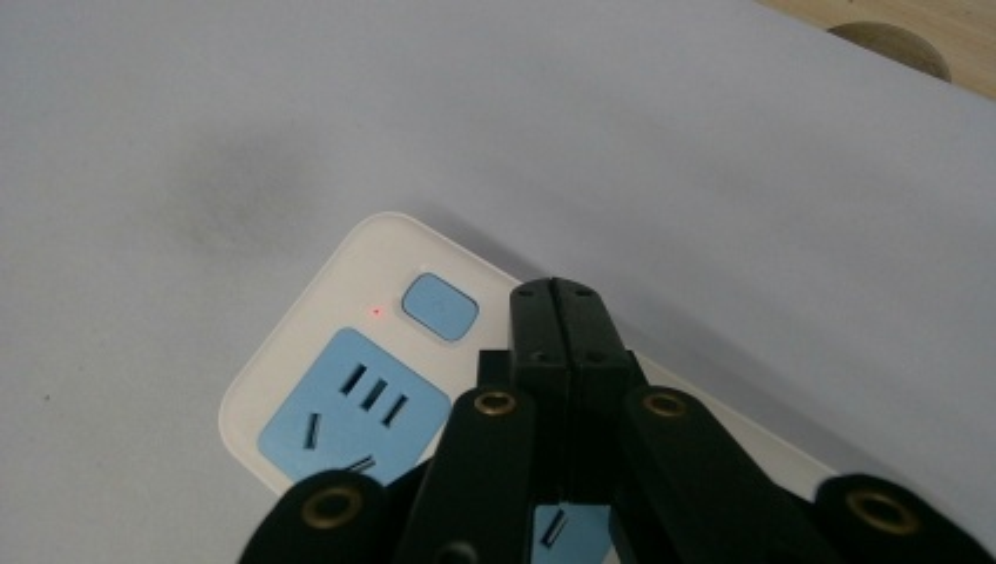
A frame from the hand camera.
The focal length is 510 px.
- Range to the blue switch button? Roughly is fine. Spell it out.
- Five inches
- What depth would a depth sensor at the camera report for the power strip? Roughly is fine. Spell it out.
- Five inches
